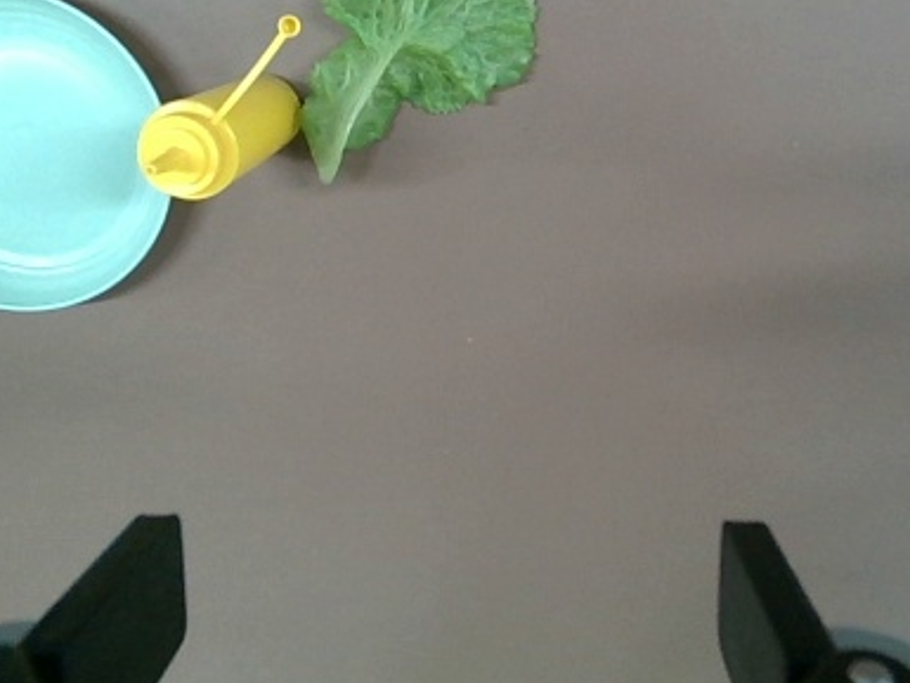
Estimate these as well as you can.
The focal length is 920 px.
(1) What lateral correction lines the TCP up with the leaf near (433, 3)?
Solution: Maybe 3.7cm left.
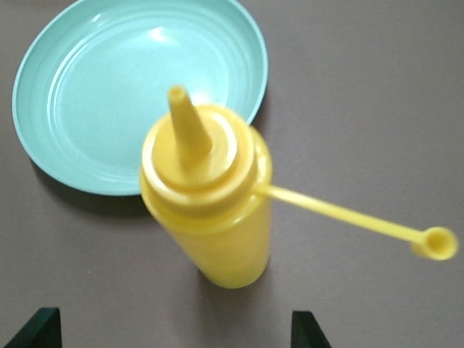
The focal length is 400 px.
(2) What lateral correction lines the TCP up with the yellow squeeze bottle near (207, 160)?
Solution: Maybe 1.1cm right.
